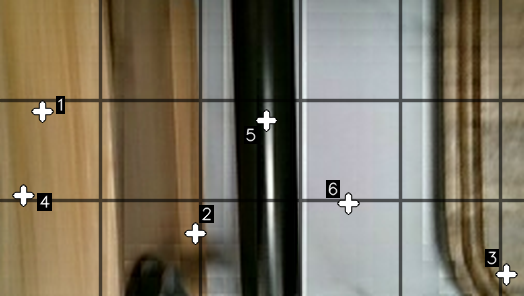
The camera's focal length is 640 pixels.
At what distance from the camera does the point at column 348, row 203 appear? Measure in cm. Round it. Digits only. 30
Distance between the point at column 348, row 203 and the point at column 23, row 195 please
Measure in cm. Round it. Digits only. 16
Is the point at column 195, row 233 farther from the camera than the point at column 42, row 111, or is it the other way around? point at column 195, row 233
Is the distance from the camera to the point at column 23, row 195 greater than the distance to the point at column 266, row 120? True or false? False.
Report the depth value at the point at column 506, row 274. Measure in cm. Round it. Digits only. 28
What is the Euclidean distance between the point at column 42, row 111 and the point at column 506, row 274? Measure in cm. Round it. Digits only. 21
